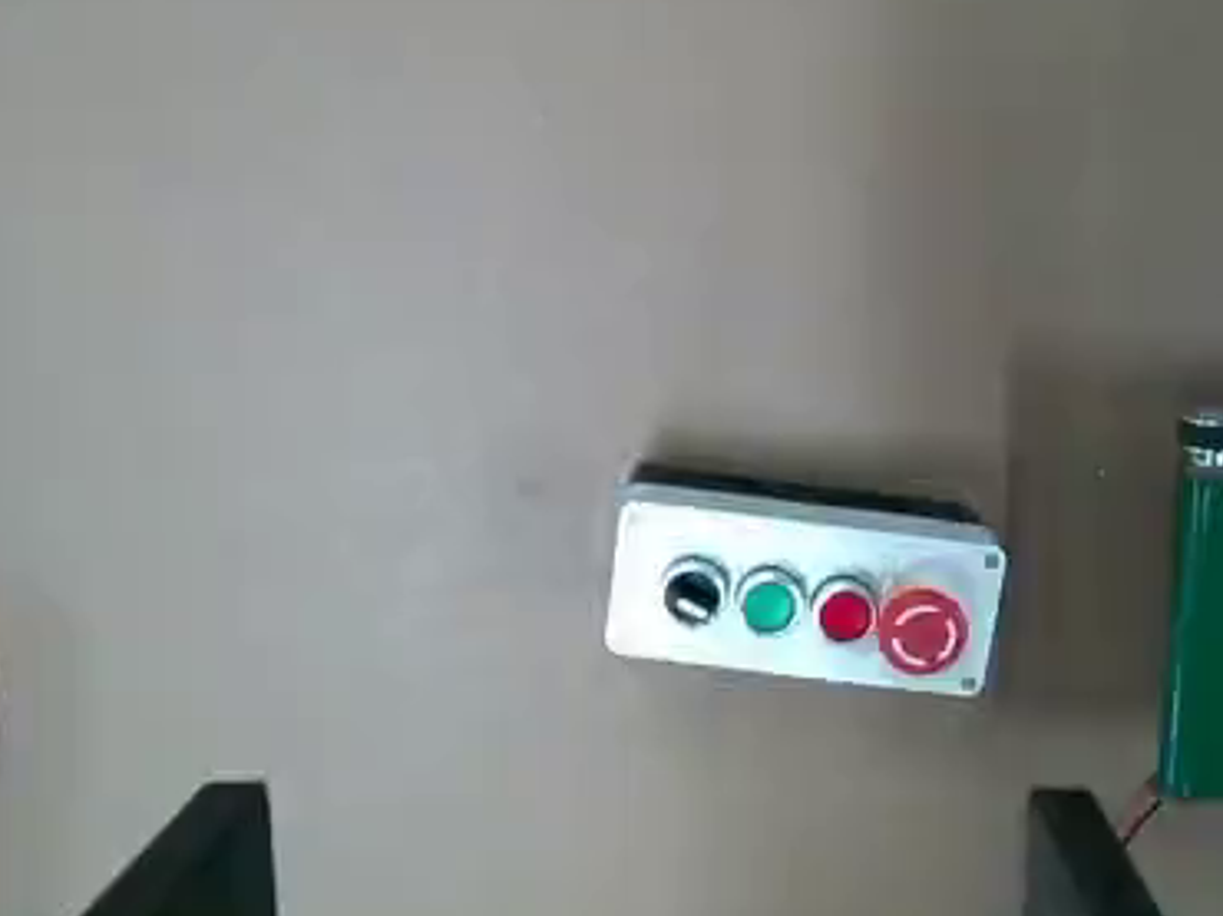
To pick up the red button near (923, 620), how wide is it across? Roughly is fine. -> 4 cm
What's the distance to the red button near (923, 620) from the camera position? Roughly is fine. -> 55 cm
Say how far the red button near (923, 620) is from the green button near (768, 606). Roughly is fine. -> 7 cm
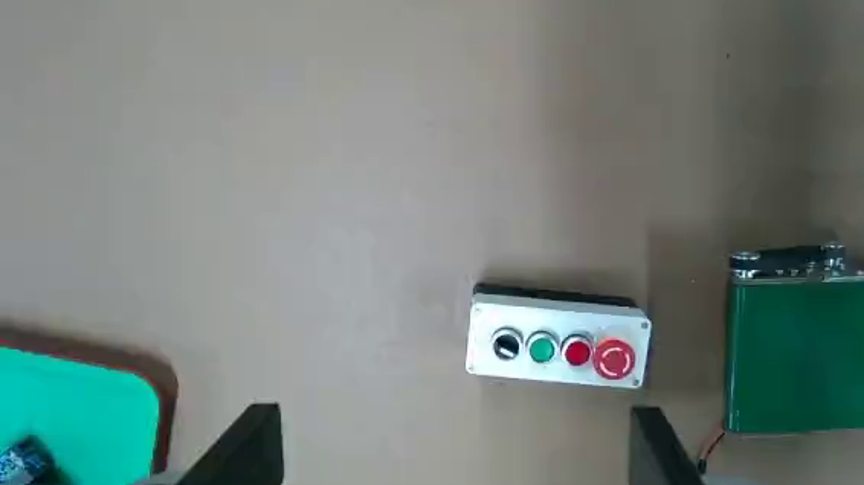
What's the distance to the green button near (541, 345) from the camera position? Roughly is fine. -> 55 cm
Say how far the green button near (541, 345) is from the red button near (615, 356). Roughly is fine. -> 7 cm
